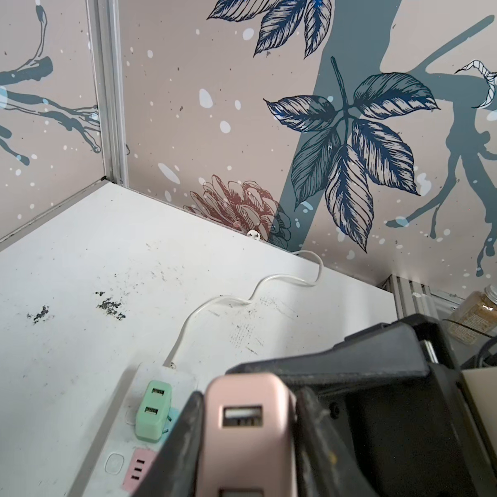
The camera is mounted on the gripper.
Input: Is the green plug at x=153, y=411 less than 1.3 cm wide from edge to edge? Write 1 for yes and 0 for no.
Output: 0
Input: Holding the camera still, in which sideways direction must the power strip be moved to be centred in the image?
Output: Right.
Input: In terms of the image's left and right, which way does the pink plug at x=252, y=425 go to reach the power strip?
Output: Left.
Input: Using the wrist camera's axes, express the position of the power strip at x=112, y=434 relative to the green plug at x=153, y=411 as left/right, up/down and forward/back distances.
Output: Left 5 cm, down 3 cm and forward 2 cm.
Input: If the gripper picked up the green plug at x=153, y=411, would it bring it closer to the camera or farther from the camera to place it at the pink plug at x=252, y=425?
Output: Closer.
